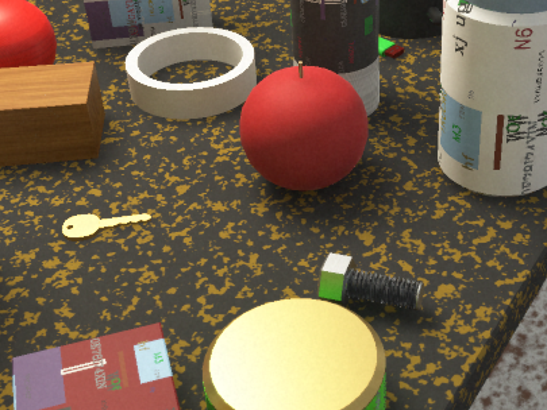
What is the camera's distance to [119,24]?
2.494 ft

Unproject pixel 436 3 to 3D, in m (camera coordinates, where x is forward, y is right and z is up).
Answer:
(0.738, 0.128, 0.159)

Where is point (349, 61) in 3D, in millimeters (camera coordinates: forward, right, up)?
(636, 50, 96)

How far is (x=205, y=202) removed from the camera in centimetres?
60.5

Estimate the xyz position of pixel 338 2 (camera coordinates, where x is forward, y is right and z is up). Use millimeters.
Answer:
(608, 41, 130)

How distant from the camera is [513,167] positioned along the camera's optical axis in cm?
56.6

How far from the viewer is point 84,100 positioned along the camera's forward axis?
62.8 cm

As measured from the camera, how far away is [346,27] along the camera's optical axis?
62.0 cm

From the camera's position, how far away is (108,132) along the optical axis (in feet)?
2.215

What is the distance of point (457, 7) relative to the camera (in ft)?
1.725

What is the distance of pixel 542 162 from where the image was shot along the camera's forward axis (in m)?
0.568

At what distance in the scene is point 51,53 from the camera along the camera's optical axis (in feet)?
2.321
